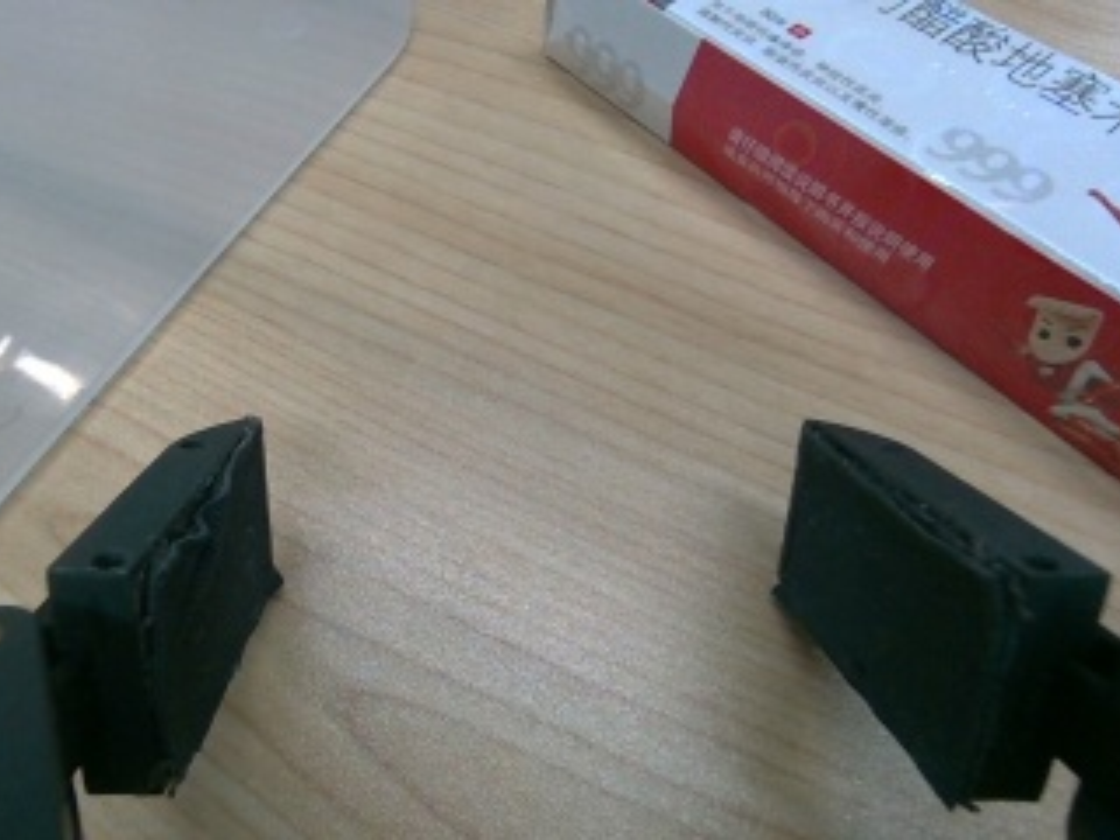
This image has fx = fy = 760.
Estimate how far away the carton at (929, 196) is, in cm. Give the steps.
Physical size ≈ 4.6 cm
Endpoints: (863, 286), (1040, 47)
Size in pixels = sqrt((1040 - 863)^2 + (286 - 47)^2) = 297 px
Depth = focal length * physical size / size in pixels = 760 * 4.6 / 297 = 11.8 cm
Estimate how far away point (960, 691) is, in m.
0.065
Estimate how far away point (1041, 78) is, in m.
0.120
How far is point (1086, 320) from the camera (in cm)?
10.5
